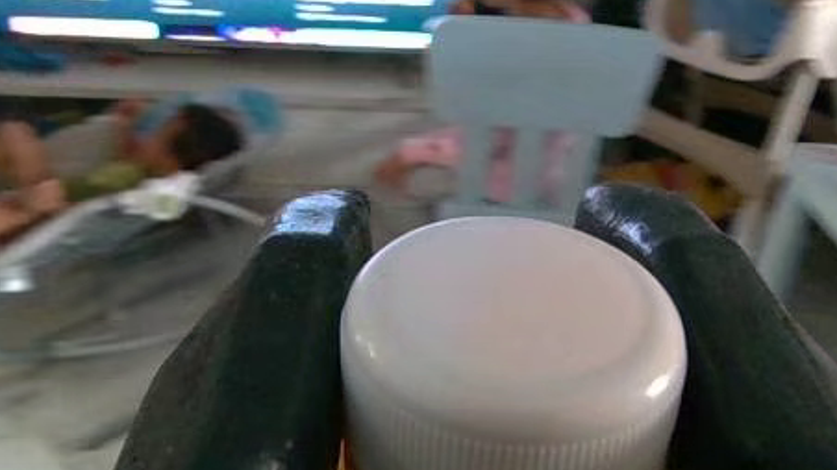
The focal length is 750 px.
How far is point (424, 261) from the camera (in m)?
0.071
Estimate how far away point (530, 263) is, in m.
0.071
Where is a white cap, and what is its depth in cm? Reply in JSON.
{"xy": [510, 378], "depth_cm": 5.9}
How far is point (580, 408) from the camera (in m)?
0.058
